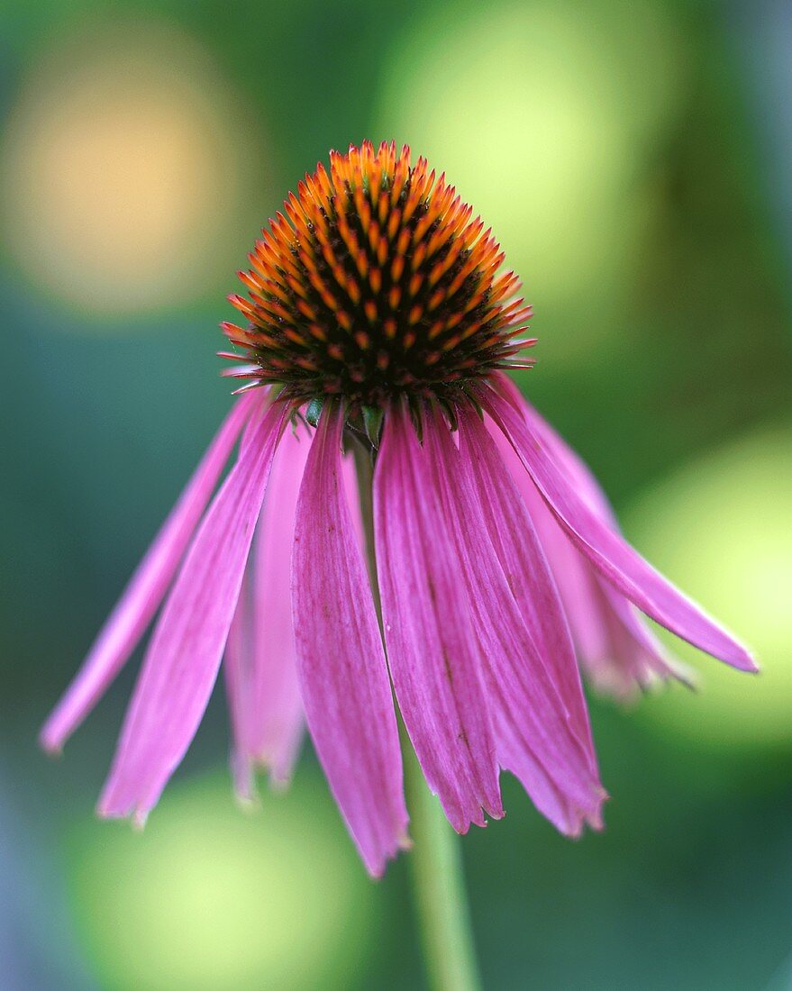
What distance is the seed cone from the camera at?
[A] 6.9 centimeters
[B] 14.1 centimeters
B
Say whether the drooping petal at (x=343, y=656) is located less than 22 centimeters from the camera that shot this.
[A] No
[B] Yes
B
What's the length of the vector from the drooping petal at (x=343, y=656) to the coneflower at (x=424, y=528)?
1.4 centimeters
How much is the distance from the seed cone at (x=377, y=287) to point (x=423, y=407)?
1.4 centimeters
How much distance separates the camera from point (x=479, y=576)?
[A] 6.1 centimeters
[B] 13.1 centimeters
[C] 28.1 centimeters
B
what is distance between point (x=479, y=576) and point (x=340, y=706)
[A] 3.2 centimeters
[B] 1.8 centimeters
B
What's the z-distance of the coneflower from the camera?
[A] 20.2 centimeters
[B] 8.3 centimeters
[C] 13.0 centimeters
C
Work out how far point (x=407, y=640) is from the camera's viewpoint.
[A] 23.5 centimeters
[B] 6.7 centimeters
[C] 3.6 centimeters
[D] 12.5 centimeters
D
